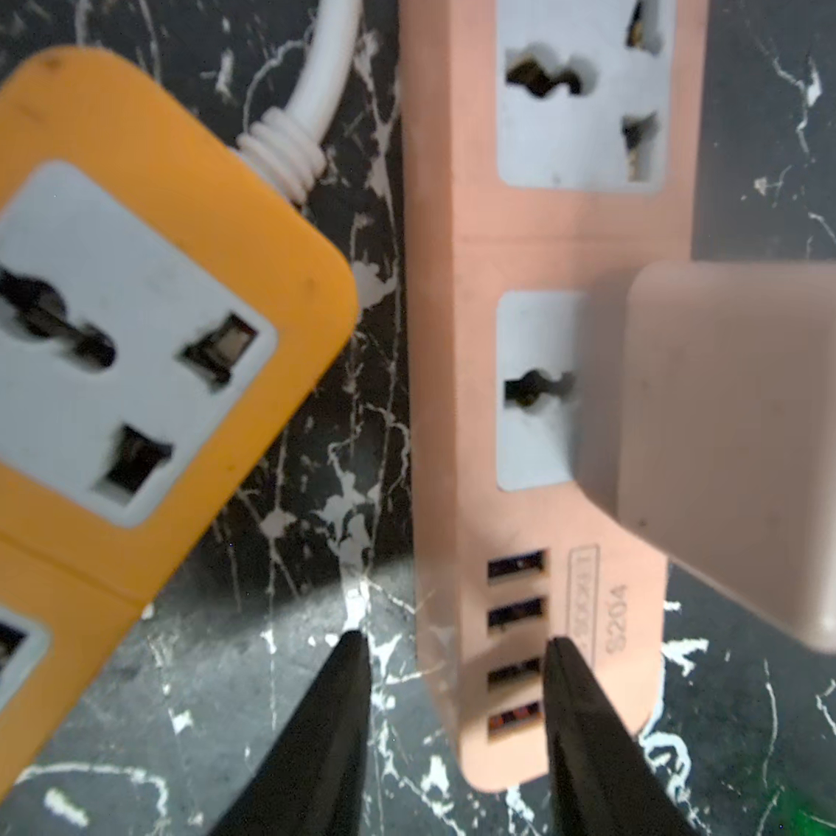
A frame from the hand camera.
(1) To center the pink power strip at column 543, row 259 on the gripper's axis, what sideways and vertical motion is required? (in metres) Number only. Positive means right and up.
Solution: 0.013, 0.069
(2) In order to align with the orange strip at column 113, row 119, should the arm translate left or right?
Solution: left
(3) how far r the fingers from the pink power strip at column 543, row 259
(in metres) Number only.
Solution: 0.072
